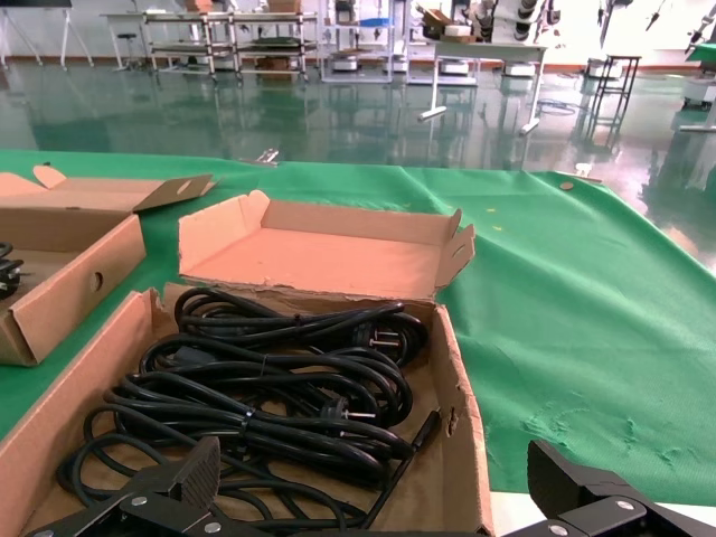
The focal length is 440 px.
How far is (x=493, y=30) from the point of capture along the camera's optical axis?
2.840m

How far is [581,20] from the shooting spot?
4091mm

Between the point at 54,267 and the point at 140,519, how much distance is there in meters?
0.464

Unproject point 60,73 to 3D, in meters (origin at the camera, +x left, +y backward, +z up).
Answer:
(3.478, -5.036, 2.294)

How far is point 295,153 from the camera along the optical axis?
2.995 meters

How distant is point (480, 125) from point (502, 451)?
3448 millimetres

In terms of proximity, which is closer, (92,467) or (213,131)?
(92,467)

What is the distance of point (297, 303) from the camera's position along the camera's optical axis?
0.365 m

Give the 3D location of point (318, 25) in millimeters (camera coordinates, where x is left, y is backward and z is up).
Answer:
(435, -4523, 2550)

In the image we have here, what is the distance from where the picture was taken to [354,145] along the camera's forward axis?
3.086m

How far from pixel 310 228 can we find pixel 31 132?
3.839 m

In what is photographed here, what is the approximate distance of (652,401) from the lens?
12.38 inches

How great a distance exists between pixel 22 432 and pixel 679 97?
5.149 meters

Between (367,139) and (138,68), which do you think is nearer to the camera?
(367,139)

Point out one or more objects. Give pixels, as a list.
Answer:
- cords (281, 382)

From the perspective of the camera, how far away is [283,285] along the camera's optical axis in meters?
0.373

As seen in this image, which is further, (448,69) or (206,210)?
(448,69)

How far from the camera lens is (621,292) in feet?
1.408
